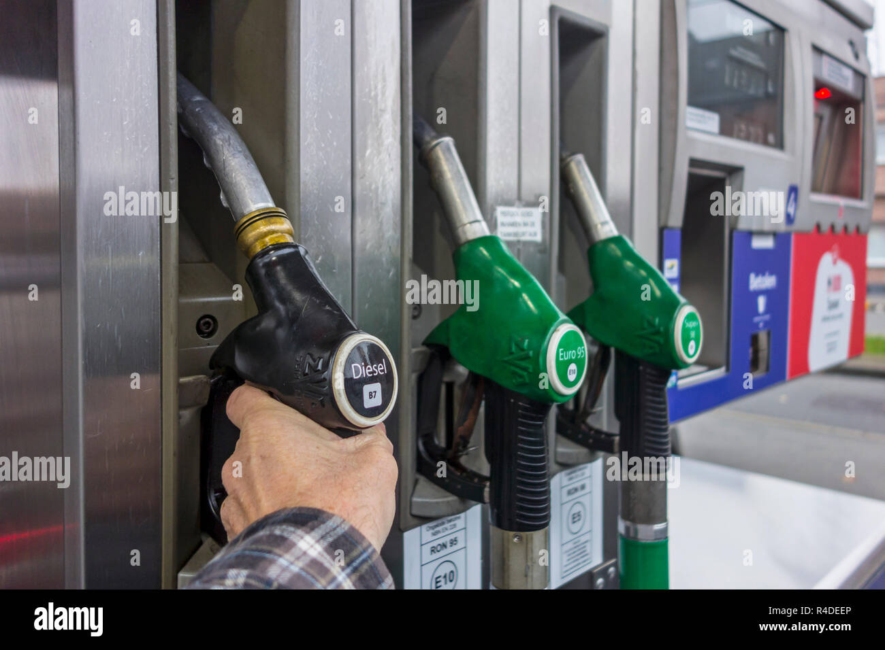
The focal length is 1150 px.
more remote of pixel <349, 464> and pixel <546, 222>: Pixel <546, 222>
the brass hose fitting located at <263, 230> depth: 76.6 cm
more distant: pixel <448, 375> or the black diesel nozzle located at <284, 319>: Pixel <448, 375>
